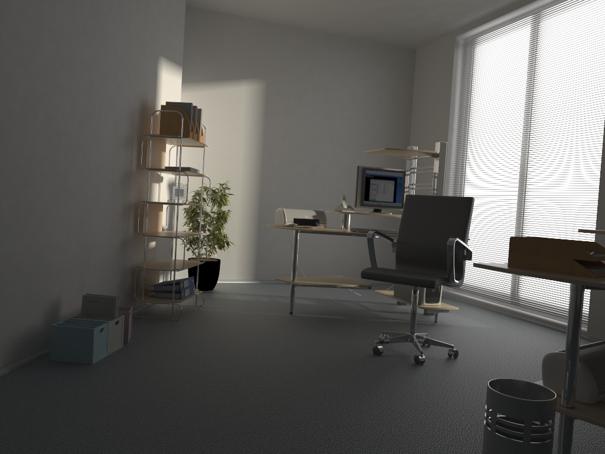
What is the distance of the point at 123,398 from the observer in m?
2.36

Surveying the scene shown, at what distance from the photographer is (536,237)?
2.14m

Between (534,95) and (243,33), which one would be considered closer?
(534,95)

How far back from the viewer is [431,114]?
20.7 feet

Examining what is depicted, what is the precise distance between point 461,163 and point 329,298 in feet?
7.22

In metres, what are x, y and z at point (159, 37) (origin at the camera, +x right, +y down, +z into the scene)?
(-1.17, -1.56, 4.31)

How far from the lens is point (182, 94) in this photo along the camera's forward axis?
18.6ft

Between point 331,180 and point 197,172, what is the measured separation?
2.35 metres

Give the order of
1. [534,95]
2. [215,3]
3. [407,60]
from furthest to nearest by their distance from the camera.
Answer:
1. [407,60]
2. [215,3]
3. [534,95]

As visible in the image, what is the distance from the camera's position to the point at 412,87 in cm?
668

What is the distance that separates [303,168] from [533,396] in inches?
185

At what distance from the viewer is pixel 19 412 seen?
2154 millimetres

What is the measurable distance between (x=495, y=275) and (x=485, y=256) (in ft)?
0.81

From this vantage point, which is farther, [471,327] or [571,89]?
[571,89]

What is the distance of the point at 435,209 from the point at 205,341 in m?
1.78

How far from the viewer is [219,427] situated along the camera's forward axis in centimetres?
213

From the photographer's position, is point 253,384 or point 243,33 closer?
point 253,384

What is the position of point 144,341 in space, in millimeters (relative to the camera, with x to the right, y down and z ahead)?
(-998, 726, 3308)

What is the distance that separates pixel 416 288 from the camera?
3.41 metres

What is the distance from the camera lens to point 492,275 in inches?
215

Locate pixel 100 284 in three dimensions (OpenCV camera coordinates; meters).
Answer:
(-1.38, 0.39, 3.56)

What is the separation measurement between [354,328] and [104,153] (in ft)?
7.26

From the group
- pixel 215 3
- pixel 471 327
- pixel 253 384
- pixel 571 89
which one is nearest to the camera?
pixel 253 384
